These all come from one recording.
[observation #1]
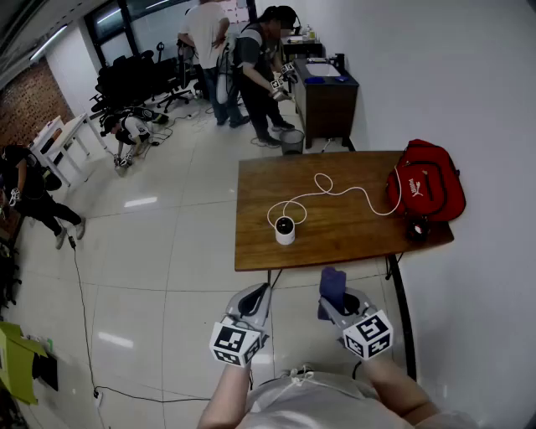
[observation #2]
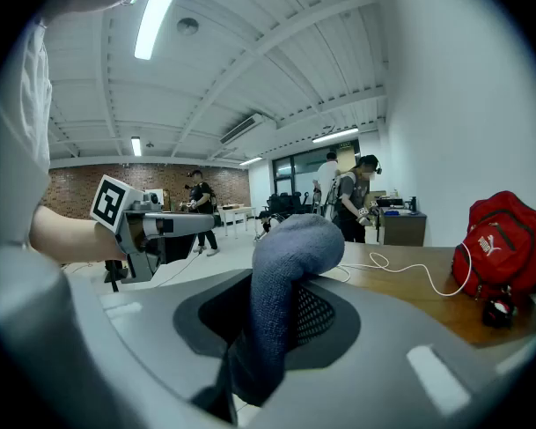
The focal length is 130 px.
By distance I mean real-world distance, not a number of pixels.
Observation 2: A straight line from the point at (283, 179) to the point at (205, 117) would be 11.4 feet long.
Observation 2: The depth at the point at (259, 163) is 17.3 feet.
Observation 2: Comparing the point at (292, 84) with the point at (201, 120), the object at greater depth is the point at (201, 120).
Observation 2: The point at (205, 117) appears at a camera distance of 7.9 feet.
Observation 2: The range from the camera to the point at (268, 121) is 8.5 feet.
